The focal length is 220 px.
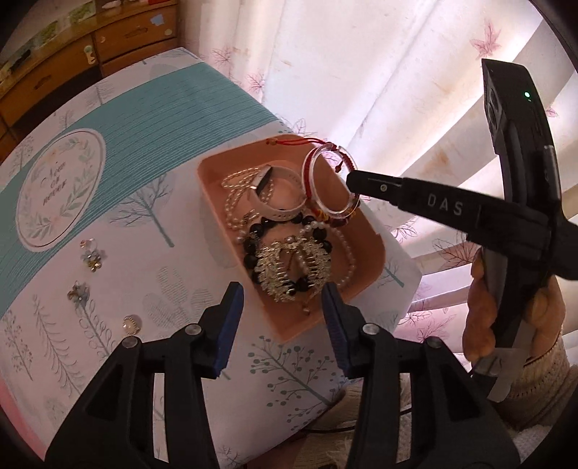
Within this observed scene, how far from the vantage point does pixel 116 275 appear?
17.9 cm

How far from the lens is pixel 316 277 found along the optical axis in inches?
8.08

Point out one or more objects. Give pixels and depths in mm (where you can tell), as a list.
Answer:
- curtain (379, 72): 269 mm
- black bead bracelet (253, 249)
- white watch band (278, 213)
- teal runner (152, 119): 259 mm
- pink tray (365, 260): 224 mm

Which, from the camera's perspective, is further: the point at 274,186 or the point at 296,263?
the point at 274,186

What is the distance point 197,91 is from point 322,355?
1.350 feet

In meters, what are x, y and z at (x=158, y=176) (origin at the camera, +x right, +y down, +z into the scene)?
(-0.149, -0.060, 0.230)

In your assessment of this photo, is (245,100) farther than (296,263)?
Yes

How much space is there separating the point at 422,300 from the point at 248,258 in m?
0.35

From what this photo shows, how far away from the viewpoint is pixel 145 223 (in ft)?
0.68

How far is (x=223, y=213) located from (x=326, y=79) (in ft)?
0.98

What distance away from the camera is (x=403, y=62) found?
18.8 centimetres

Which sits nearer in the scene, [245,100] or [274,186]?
[274,186]

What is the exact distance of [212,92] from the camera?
30.3 centimetres

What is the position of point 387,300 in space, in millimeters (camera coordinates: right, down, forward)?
(124, 88, 234)

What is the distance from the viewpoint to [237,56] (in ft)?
1.40

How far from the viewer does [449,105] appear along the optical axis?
0.608ft

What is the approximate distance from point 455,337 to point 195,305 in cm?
46.9

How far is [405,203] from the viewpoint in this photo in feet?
0.34
